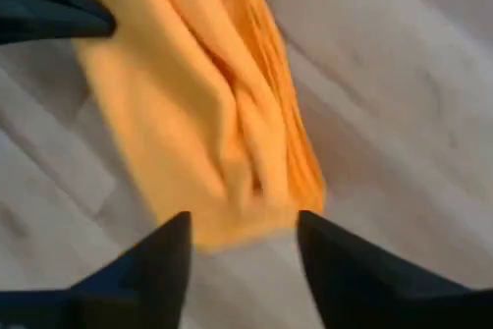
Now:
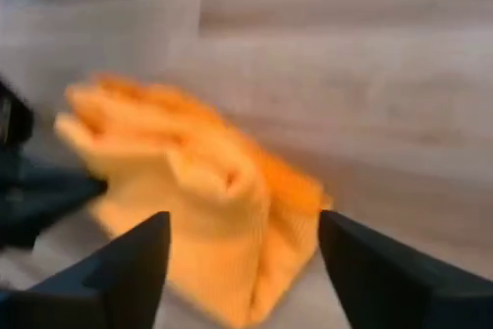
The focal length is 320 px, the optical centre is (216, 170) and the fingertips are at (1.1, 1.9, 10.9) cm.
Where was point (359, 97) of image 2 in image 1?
[439, 111]
